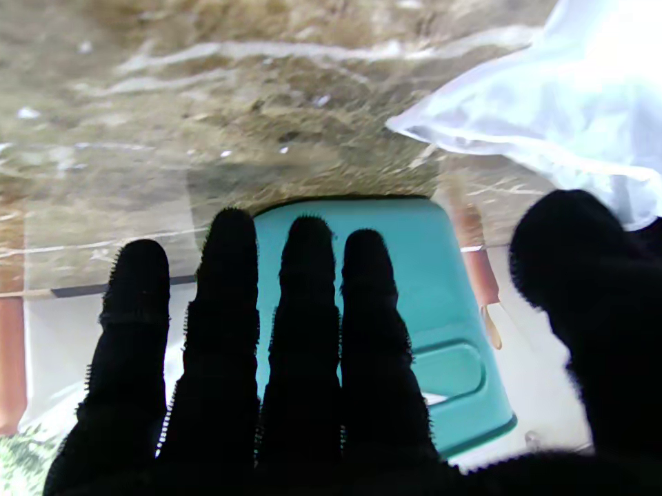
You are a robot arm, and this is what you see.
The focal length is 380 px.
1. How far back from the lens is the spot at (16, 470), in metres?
around 0.393 metres
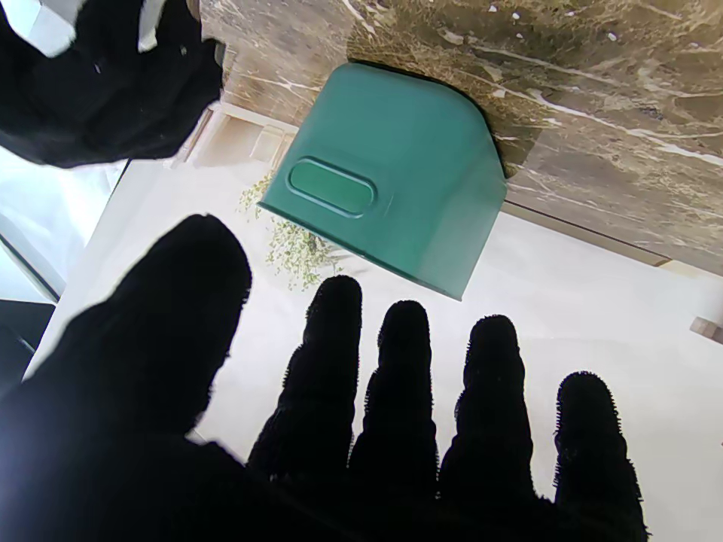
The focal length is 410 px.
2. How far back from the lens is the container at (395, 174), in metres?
around 0.305 metres
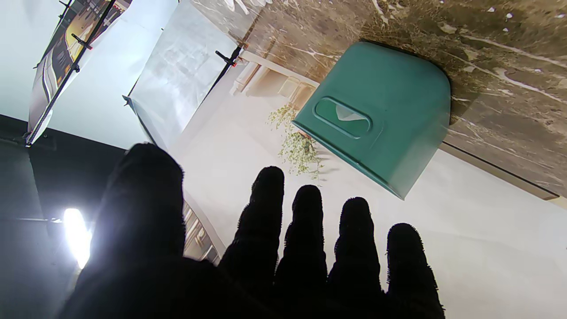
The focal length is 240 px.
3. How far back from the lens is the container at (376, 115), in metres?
around 0.277 metres
